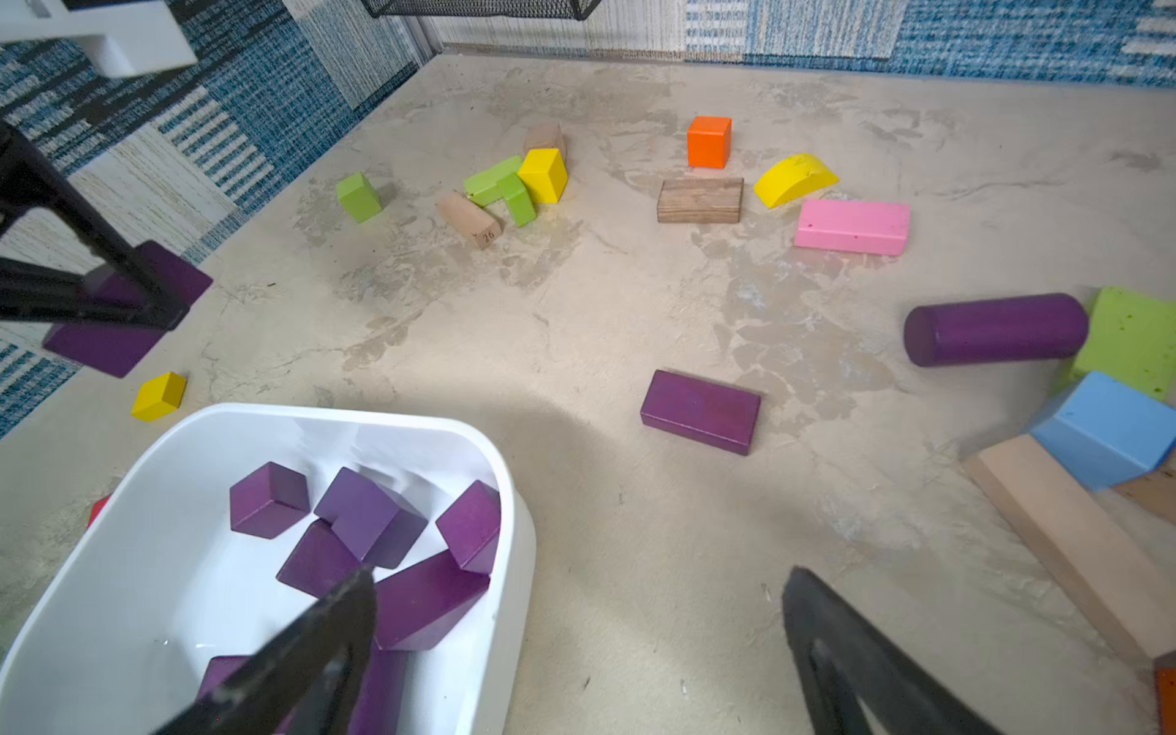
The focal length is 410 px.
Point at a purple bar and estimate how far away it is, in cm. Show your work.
Position in the image: (696, 409)
Edges: (646, 396), (754, 426)
Span in the image = sqrt((754 - 646)^2 + (426 - 396)^2) = 112 px
Actual span ≈ 5.9 cm
Distance = focal length * actual span / span in the image = 410 * 5.9 / 112 = 21.6 cm
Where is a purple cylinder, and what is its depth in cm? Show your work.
Position in the image: (1026, 327)
Edges: (994, 300), (998, 361)
Span in the image = sqrt((998 - 994)^2 + (361 - 300)^2) = 61 px
Actual span ≈ 2.8 cm
Distance = focal length * actual span / span in the image = 410 * 2.8 / 61 = 18.8 cm
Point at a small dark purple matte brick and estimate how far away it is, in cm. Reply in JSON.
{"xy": [471, 519], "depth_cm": 20.8}
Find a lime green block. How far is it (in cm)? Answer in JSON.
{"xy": [484, 192], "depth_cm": 38.1}
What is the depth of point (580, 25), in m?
0.51
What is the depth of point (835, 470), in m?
0.21
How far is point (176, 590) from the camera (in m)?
0.25
